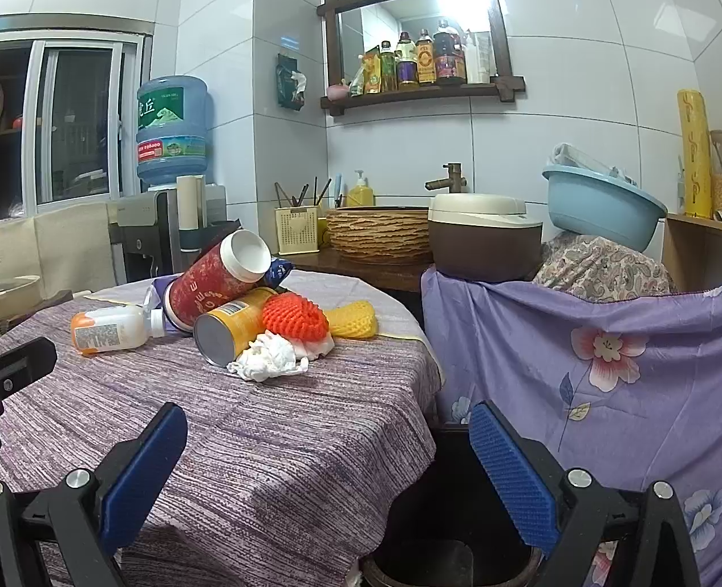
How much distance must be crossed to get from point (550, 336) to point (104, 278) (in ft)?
4.557

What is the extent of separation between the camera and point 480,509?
502 millimetres

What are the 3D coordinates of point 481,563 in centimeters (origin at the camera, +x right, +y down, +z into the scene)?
(20.3, 42.1, 40.9)

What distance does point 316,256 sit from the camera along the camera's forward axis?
106.7 centimetres

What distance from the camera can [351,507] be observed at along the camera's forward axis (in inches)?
10.25

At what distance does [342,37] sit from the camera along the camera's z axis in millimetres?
1178

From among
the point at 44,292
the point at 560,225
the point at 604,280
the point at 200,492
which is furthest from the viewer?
the point at 44,292

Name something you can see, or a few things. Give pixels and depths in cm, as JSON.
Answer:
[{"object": "dark bin", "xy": [446, 569], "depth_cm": 41.4}]

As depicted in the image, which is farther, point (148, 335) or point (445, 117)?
point (445, 117)

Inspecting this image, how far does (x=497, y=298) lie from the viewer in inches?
26.62

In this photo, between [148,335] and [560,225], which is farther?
[560,225]

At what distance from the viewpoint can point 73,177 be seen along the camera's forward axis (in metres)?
0.920

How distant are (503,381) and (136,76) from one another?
5.305 ft

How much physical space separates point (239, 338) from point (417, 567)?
17.30 inches

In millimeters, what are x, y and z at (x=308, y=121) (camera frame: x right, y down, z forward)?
(-187, -658, 1219)

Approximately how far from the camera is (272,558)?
19.4 centimetres

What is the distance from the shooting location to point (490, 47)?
900 millimetres

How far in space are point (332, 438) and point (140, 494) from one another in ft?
0.710
